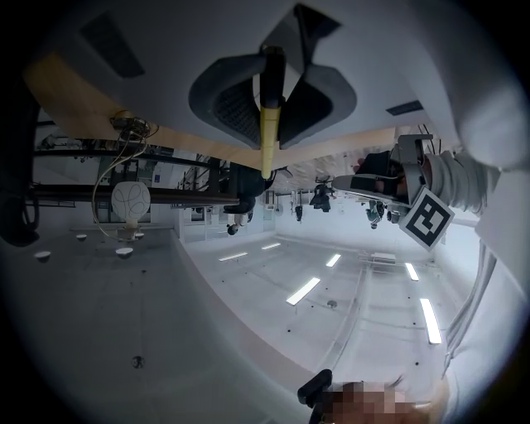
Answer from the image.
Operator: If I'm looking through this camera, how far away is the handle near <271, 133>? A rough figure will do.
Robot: 0.1 m
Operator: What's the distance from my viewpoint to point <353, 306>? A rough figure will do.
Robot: 2.2 m
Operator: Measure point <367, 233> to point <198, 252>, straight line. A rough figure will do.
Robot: 6.7 m
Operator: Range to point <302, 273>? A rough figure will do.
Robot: 4.2 m
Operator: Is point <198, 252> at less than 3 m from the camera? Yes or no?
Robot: no
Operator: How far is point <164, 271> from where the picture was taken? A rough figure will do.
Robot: 3.1 m
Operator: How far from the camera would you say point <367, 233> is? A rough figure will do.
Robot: 4.1 m
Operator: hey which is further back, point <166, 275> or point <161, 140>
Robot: point <166, 275>
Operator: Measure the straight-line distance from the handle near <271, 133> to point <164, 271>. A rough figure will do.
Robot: 4.9 m
